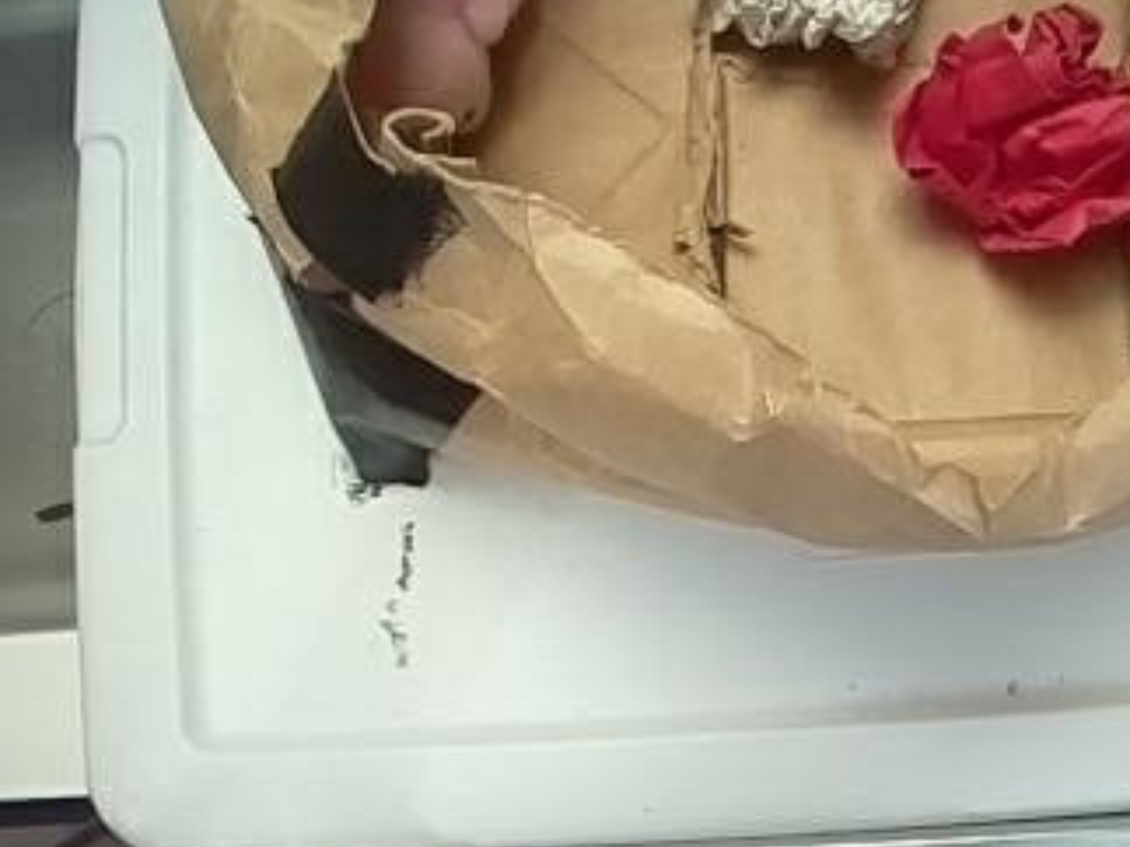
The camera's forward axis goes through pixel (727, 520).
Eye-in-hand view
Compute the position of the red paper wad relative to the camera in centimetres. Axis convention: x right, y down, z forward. 6.7, -8.4, 24.8
